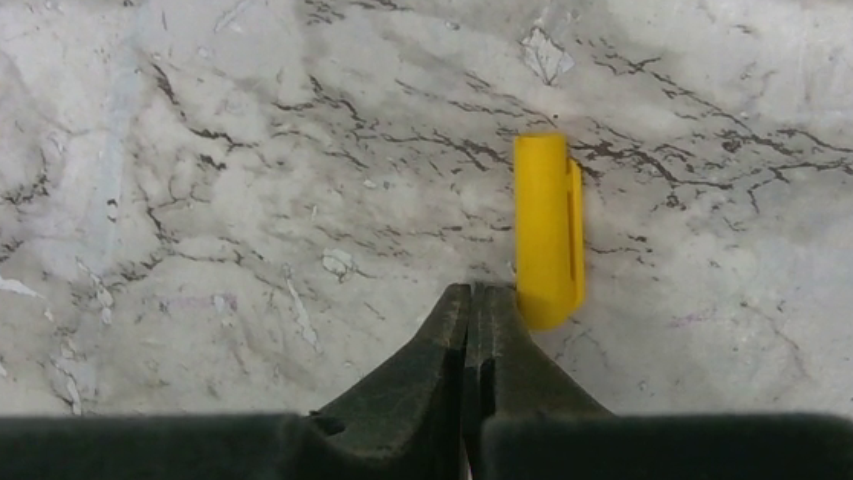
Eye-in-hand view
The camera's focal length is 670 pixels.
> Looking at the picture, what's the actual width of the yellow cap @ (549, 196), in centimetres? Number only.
1.4
